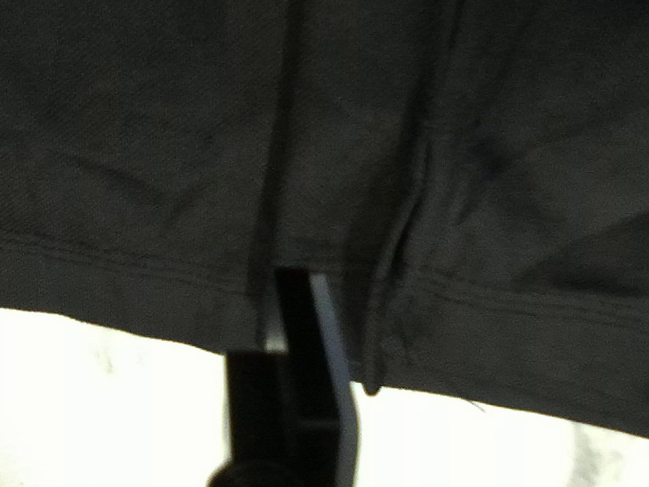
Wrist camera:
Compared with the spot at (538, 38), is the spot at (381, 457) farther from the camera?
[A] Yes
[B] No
A
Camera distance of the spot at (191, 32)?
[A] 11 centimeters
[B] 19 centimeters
B
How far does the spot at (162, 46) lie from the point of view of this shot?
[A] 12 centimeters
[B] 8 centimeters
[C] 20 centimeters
C
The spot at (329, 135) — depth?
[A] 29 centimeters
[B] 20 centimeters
B
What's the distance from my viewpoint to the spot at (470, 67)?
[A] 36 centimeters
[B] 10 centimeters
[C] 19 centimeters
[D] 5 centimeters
C
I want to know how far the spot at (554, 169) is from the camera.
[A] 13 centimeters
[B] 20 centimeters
B
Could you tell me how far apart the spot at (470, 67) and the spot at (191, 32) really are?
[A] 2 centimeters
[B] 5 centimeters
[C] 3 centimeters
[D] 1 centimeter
B
